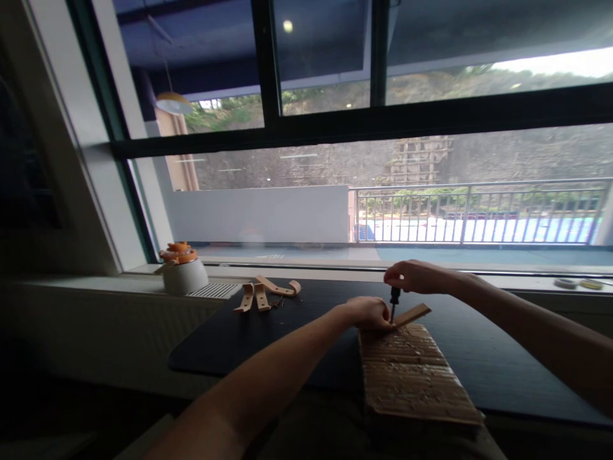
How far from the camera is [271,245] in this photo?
1141 mm

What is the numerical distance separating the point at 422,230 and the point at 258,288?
10.060 feet

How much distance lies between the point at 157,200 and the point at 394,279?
116.7cm

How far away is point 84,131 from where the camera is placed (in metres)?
0.741

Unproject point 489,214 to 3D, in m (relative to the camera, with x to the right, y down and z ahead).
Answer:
(2.704, -0.298, 2.780)

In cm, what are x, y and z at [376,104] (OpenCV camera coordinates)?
(21.8, -51.2, 59.8)

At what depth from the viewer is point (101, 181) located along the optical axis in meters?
0.805

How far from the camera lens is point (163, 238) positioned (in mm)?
1065

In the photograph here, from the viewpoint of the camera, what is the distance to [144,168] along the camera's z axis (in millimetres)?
957

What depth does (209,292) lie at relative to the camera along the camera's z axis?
0.655m

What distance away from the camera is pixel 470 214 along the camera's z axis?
277.3 cm

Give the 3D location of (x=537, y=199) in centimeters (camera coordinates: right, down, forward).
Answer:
(339.8, -59.3, 272.5)

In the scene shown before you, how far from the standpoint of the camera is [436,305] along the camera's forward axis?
47.5 cm

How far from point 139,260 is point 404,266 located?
1118 millimetres

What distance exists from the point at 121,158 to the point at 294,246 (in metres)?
0.870

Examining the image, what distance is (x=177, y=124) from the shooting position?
3423 mm
